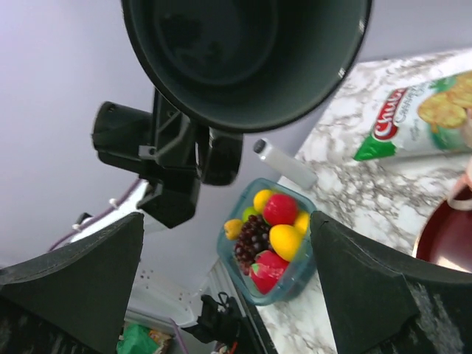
The off-center distance of the red tray located at column 443, row 245 from the gripper centerline is 30.8 cm right.
Along where the gripper points, the separation between its tips and the red tray located at column 443, row 245 is 11.2 cm.
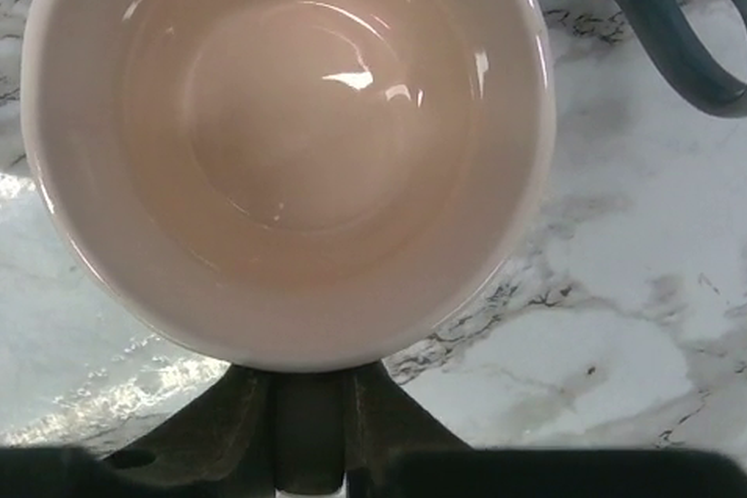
The off-center distance of the mug located at column 284, row 321 from the gripper centerline is 0.4 cm left.
